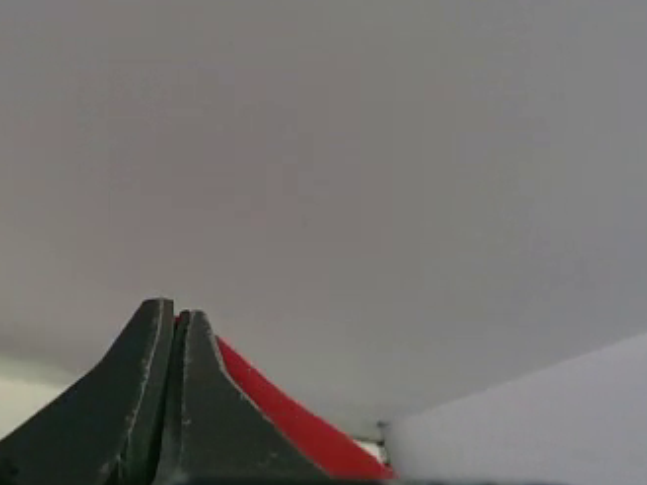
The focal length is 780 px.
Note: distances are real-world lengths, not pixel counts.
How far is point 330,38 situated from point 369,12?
2.3 centimetres

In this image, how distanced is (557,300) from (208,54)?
1.700 feet

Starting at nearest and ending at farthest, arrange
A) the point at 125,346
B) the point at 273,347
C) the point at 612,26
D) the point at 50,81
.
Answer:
the point at 125,346 < the point at 50,81 < the point at 612,26 < the point at 273,347

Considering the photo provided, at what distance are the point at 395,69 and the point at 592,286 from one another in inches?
16.99

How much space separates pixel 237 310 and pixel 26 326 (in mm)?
177

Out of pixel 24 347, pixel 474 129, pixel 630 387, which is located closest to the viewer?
pixel 474 129

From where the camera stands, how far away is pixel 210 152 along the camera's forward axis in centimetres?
45.1

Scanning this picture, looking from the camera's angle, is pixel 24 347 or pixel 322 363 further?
pixel 322 363

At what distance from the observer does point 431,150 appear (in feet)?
1.646

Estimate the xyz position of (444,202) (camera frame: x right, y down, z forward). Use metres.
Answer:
(0.082, -0.029, 0.567)

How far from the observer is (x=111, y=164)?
0.440 m

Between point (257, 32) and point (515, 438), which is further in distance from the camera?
point (515, 438)

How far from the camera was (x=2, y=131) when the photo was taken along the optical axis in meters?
0.394

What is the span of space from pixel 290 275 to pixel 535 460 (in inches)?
20.40

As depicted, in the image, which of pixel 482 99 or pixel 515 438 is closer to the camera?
pixel 482 99

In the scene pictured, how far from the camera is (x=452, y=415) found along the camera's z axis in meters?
1.066

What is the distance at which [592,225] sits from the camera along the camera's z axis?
65.2cm

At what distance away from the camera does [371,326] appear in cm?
75.7

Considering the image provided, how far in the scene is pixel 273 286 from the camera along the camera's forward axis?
63.2 centimetres

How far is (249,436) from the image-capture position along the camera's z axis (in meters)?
0.085

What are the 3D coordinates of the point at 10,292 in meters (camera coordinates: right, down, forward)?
(-0.233, 0.038, 0.552)

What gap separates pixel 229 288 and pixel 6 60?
305 millimetres

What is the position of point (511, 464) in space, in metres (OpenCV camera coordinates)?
(0.226, 0.272, 1.003)
